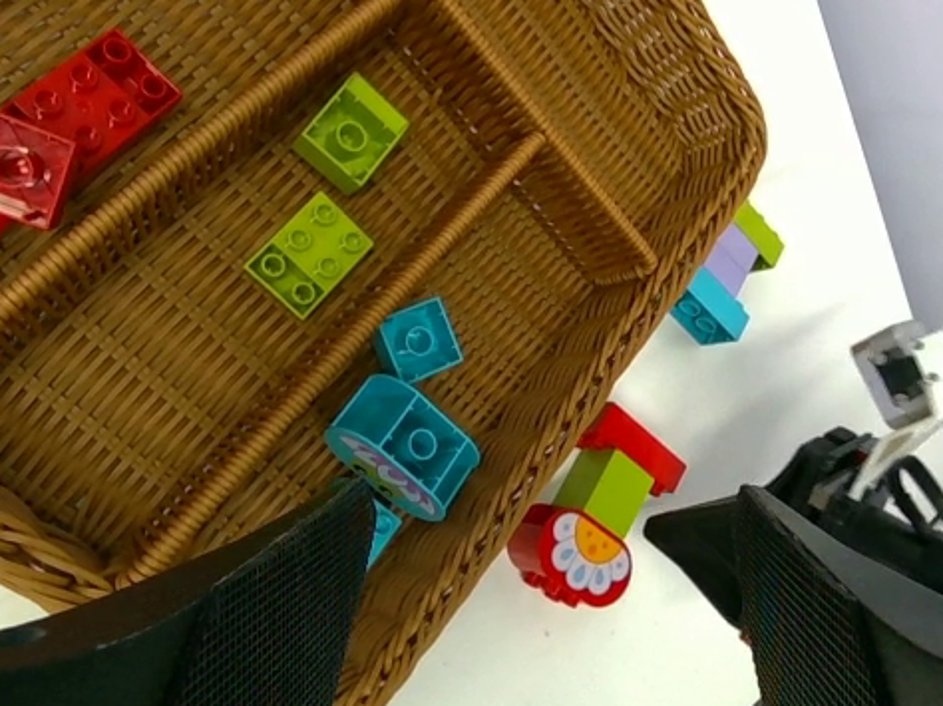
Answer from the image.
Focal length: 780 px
My fingers vs the yellow-green lego at (315, 249): how far apart, left to right (m)?
Answer: left 0.109 metres
Work out how far left or right the cyan lego at (416, 347) is from the claw. (in m)
Answer: left 0.071 metres
From the fingertips, how far forward (along the gripper axis) is the yellow-green lego at (315, 249) (m)?
Answer: 0.176 metres
Sideways distance, fingertips to the brown wicker tray at (142, 406) (m)?
Answer: left 0.169 metres
How much further along its pointing direction must the tool tip go to reach the level of the cyan lego at (416, 347) (m)?
Answer: 0.166 metres
In gripper-forward terms, how far away is the brown wicker tray at (142, 406) from the tips (m)?
Answer: 0.110 metres
